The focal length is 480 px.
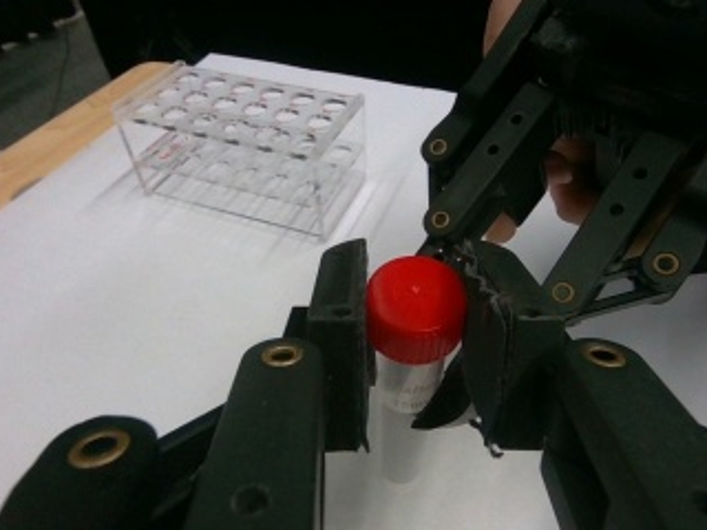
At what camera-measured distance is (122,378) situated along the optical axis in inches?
10.47

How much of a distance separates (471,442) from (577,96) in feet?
0.560

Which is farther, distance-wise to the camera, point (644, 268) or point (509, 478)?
point (509, 478)

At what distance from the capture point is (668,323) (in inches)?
11.19

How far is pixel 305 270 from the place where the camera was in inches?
12.55

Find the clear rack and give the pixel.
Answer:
(237,155)

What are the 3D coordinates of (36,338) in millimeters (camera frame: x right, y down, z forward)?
(-186, 44, 285)

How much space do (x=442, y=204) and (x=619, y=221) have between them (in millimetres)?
46

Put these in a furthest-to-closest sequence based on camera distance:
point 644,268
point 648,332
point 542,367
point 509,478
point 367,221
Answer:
point 367,221, point 648,332, point 509,478, point 644,268, point 542,367

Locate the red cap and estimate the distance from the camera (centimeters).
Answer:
(414, 305), 8.6 centimeters

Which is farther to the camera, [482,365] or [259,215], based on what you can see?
[259,215]

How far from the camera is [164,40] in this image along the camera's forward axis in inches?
53.77

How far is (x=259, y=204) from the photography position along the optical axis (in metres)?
0.362

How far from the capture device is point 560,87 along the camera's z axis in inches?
5.42

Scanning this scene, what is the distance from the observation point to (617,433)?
0.054m

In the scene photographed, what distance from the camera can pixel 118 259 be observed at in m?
0.329

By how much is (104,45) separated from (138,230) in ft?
4.063

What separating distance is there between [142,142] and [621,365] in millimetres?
442

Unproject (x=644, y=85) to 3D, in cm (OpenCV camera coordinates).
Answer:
(7.3, -4.5, 11.7)
